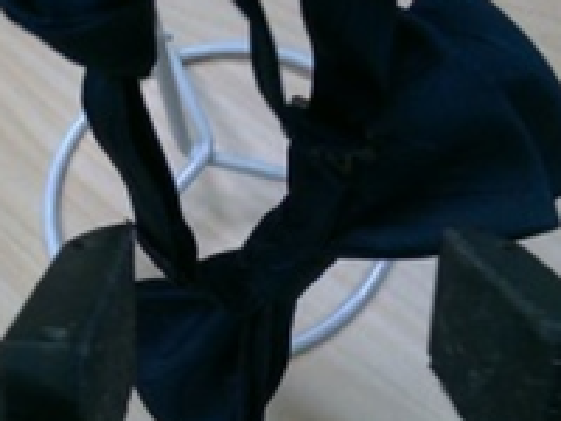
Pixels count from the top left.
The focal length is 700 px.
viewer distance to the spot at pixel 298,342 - 23.8 cm
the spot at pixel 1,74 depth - 29.7 cm
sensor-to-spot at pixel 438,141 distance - 13.2 cm
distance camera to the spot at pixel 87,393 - 6.9 cm
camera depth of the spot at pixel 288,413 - 22.9 cm
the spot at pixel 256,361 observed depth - 14.7 cm
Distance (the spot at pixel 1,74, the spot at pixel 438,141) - 22.8 cm
